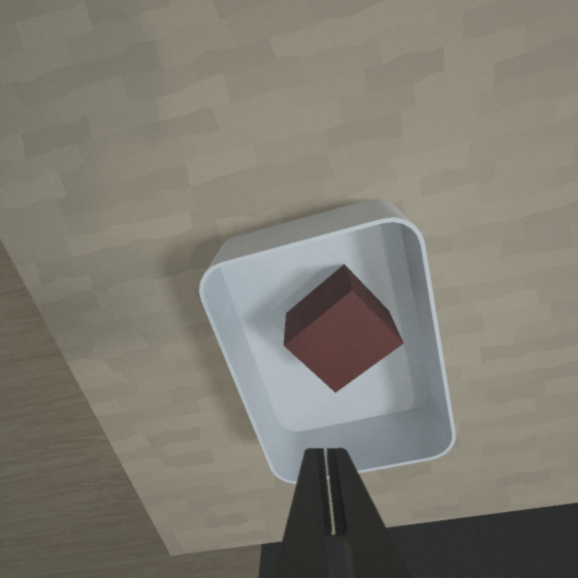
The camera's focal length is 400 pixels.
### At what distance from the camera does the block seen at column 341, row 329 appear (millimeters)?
225 millimeters.

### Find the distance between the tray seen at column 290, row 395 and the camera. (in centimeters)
29.7 centimeters.

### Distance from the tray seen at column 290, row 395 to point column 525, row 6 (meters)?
0.271 meters.

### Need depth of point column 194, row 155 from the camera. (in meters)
0.234 meters.

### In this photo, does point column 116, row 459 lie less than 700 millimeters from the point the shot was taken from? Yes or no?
No.

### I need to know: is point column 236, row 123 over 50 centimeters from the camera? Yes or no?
No.

